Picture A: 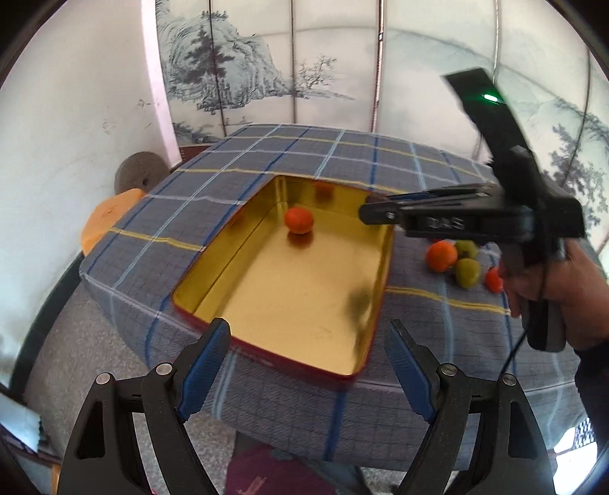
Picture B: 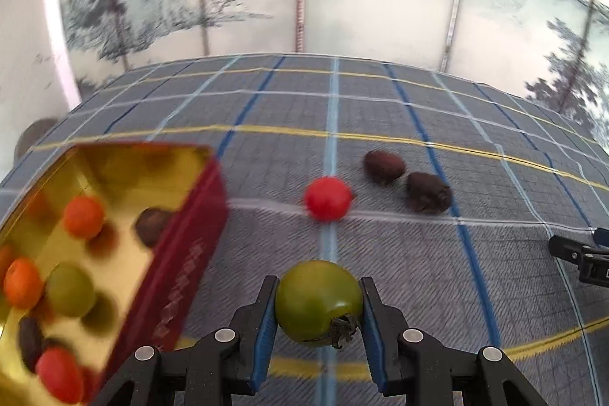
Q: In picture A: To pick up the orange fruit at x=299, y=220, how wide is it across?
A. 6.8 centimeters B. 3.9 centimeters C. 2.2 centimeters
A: B. 3.9 centimeters
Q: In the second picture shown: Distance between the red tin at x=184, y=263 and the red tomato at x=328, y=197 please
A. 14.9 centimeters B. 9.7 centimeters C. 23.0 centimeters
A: B. 9.7 centimeters
